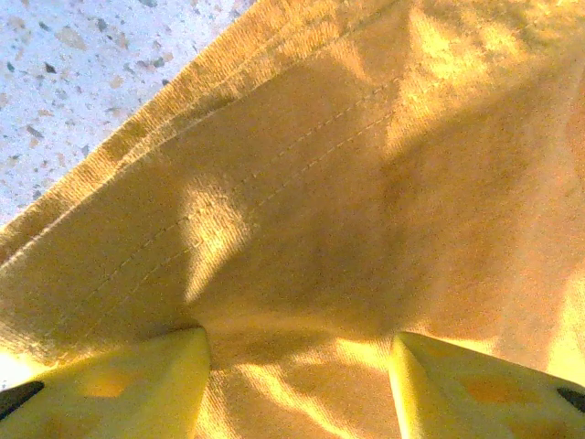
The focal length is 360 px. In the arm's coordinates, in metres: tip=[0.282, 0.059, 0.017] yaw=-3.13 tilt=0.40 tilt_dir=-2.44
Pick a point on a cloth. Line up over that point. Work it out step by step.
Cloth: pixel (358, 173)
Where the gripper would land: (289, 335)
Error right in the picture ≈ 0.020 m
Error up in the picture ≈ 0.045 m
Picture right, in the arm's axes = (cos(yaw), sin(yaw)) = (cos(-3.13), sin(-3.13)) = (-1.000, -0.012)
Picture up, in the arm's axes = (-sin(yaw), cos(yaw)) = (0.012, -1.000)
Move = error right · picture right + error up · picture up = 0.020 · (-1.000, -0.012) + 0.045 · (0.012, -1.000) = (-0.019, -0.045) m
Goal = tip + move = (0.282, 0.059) + (-0.019, -0.045) = (0.263, 0.014) m
Distance to move = √((-0.019)² + (-0.045)²) = 0.049 m
Lined up before moving (within 0.02 m)? 0.049 ≥ 0.02, so no
